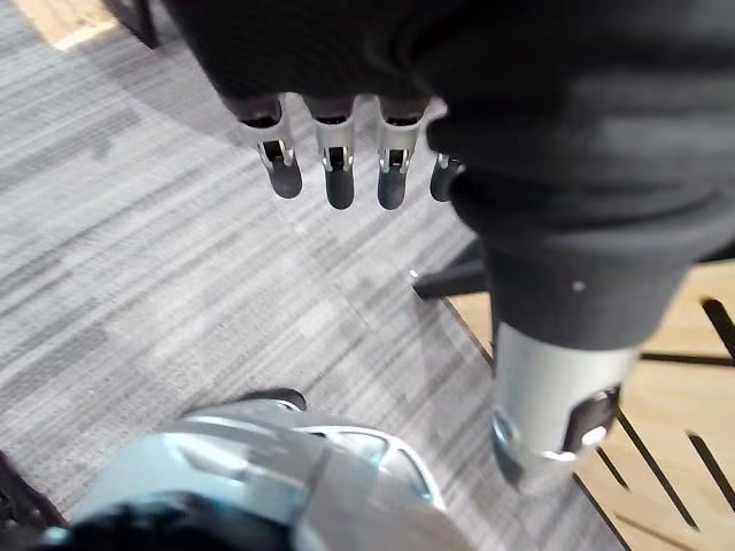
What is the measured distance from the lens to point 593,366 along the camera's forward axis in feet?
0.22

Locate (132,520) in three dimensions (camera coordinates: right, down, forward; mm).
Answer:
(-101, 98, 144)

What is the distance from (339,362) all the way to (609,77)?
593 mm

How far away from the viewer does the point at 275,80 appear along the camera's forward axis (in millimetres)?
81

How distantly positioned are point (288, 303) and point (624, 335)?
22.51 inches

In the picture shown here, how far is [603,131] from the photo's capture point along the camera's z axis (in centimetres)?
4.4

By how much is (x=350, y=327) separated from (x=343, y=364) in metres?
0.07

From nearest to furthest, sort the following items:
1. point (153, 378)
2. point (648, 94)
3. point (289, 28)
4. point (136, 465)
point (648, 94) < point (289, 28) < point (136, 465) < point (153, 378)

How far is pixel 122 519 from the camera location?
14.5 cm

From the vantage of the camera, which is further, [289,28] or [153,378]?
[153,378]

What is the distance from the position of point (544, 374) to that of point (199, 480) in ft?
0.43

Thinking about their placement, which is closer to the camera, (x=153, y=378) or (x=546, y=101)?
(x=546, y=101)

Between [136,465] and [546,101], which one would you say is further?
[136,465]

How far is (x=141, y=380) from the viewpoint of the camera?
0.51 metres

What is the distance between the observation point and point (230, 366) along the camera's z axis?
0.55m

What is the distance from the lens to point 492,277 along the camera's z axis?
0.07m

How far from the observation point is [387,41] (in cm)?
6.2

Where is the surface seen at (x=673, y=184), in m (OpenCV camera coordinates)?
(0.044, -0.015, 0.051)

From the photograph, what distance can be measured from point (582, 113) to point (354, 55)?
0.05 meters

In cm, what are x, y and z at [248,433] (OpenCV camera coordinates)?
(-8.6, 9.9, 23.3)

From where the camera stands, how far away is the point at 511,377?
79 millimetres

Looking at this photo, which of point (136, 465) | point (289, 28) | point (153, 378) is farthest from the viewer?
point (153, 378)

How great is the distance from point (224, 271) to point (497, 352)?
1.896ft
